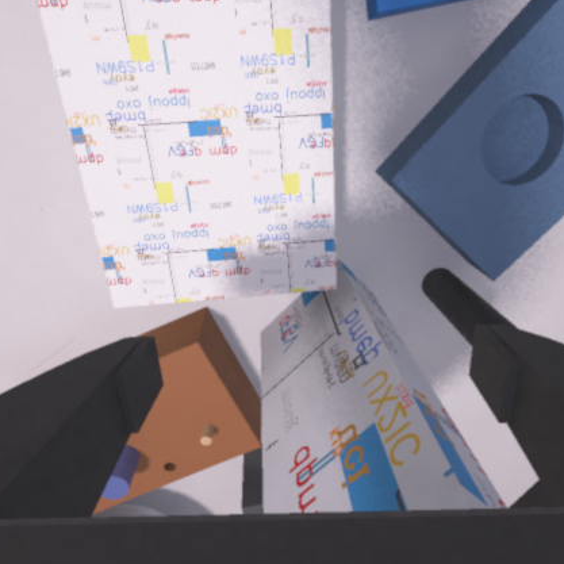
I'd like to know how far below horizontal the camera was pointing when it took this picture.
67°
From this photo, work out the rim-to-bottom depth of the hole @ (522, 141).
0.013 metres
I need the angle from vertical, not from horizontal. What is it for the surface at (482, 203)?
90°
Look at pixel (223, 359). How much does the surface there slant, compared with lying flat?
90°
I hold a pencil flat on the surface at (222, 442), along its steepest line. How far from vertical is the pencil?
90°
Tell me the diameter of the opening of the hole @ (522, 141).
0.044 metres
